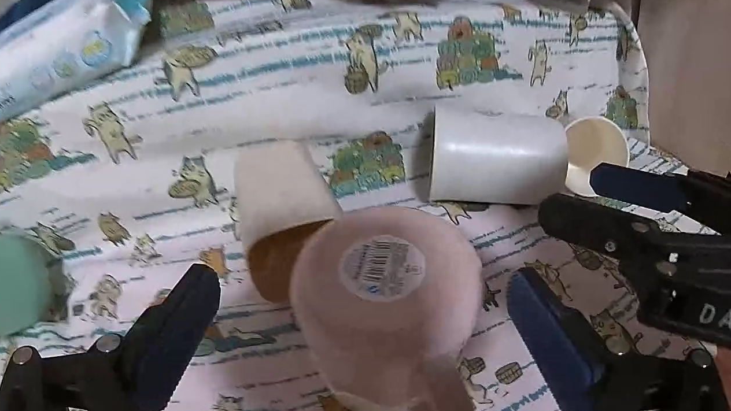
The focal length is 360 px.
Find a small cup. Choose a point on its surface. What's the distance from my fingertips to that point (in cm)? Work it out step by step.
Where the fingertips would meet: at (359, 259), depth ≈ 13.1 cm
Small cup: at (286, 199), depth ≈ 21.8 cm
Ahead = object depth − fingertip depth = 21.8 − 13.1 = 8.7 cm
Right of the fingertips ≈ -4.5 cm
Down from the fingertips ≈ -1.5 cm
Total distance = √(ahead² + right² + down²) = √(8.7² + (-4.5)² + (-1.5)²) = 9.9 cm
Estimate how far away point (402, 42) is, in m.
0.267
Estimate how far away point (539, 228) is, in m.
0.270
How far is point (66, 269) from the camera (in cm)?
23.9
